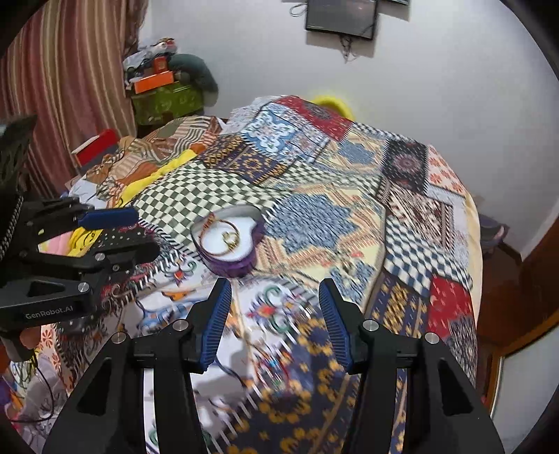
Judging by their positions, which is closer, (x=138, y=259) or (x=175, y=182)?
(x=138, y=259)

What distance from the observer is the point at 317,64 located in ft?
3.312

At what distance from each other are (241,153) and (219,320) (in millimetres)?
463

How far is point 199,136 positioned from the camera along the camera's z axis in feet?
2.988

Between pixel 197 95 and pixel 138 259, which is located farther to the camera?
pixel 197 95

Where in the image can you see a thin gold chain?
(246, 328)

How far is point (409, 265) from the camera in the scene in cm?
24.3

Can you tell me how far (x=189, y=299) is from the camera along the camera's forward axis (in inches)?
8.90

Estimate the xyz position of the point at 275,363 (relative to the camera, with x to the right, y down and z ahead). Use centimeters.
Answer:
(0.2, 11.5, 16.2)

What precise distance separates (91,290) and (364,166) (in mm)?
596

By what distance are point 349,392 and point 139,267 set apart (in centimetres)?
28.8

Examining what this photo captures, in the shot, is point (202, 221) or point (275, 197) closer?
point (202, 221)

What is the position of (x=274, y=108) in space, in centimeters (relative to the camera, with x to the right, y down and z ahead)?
(0.5, -35.8, 55.9)

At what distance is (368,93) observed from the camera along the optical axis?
1.009 m

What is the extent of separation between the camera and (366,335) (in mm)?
69

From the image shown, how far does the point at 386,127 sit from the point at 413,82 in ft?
1.187

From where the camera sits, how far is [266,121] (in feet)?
1.746

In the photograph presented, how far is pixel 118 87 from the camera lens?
1.090 meters
